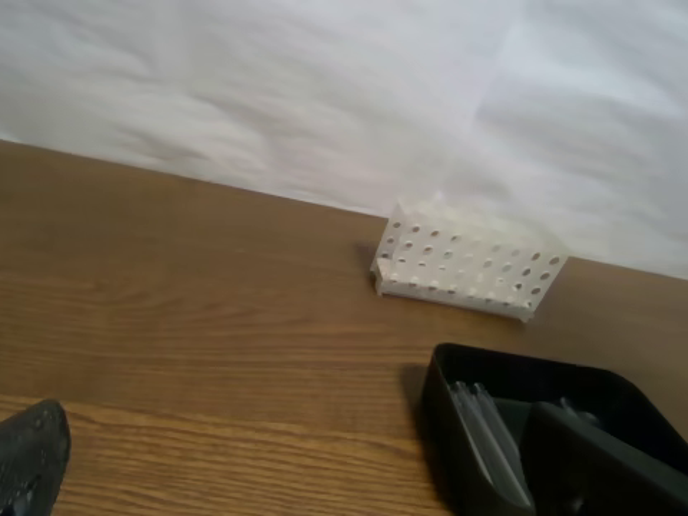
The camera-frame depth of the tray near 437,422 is 338 mm.
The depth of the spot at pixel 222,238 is 491 mm.
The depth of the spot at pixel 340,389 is 356 mm.
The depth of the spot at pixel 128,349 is 320 mm.
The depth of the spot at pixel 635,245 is 774 mm.
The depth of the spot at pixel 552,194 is 700 mm.
